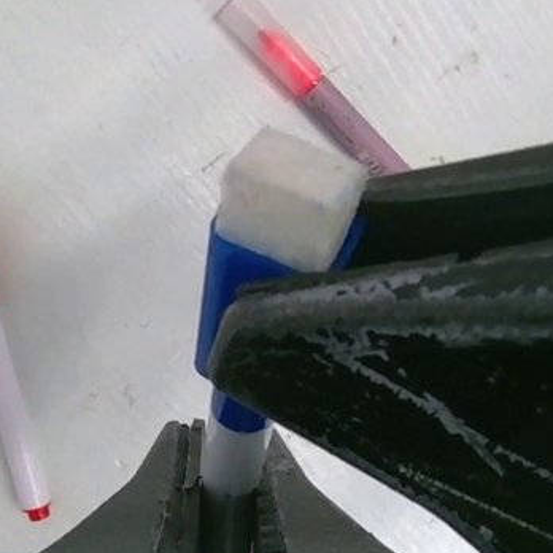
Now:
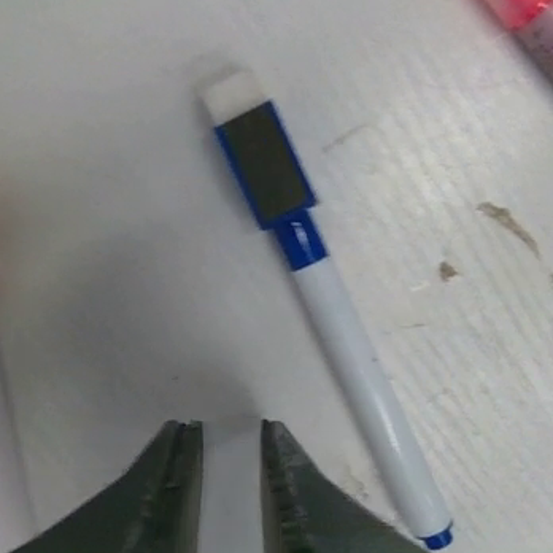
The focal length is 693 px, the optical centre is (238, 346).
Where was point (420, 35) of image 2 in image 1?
[249, 101]
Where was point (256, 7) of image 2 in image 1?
[153, 86]
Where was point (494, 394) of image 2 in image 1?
hidden
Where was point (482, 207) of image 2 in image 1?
hidden
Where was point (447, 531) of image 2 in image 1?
hidden
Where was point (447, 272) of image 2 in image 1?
hidden
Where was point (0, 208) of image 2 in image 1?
out of view
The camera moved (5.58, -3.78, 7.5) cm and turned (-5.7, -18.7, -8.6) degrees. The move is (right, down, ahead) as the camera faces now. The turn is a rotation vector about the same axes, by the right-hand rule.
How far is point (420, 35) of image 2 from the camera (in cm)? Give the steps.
Same point in image 1: (249, 101)
Lens distortion: small
Corrected for the turn = (249, 101) rotated by (5.7, 18.7, 8.6) degrees = (538, 22)
Disparity in x = 538 - 420 = 118 px
Pixels from centre = 538 - 238 = 300 px
Depth = (focal length * move right - pixels from centre * move ahead) / disparity = (693 * 5.58 - 300 * 7.5) / 118 = (3866.94 - 2250) / 118 = 1616.94 / 118 = 13.7 cm
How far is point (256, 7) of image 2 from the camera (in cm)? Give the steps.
Same point in image 1: (153, 86)
Lens distortion: small
Corrected for the turn = (153, 86) rotated by (5.7, 18.7, 8.6) degrees = (431, 4)
Disparity in x = 431 - 256 = 175 px
Pixels from centre = 431 - 238 = 193 px
Depth = (focal length * move right - pixels from centre * move ahead) / disparity = (693 * 5.58 - 193 * 7.5) / 175 = (3866.94 - 1447.5) / 175 = 2419.44 / 175 = 13.8 cm
